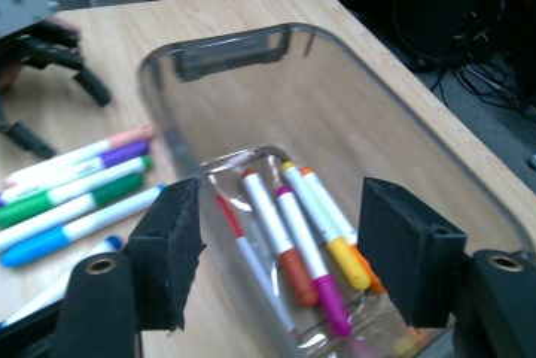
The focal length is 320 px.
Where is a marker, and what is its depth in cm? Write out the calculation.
Position in the image: (262, 205)
Opposite edges: (244, 170), (312, 304)
Size in the image = √((312 − 244)² + (304 − 170)²) = 150 px
Real size ≈ 13.8 cm
Distance = focal length × real size ÷ size in the image = 320 × 13.8 ÷ 150 = 29.4 cm
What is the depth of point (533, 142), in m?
1.478
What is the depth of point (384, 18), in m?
1.518
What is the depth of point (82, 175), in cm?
28.7
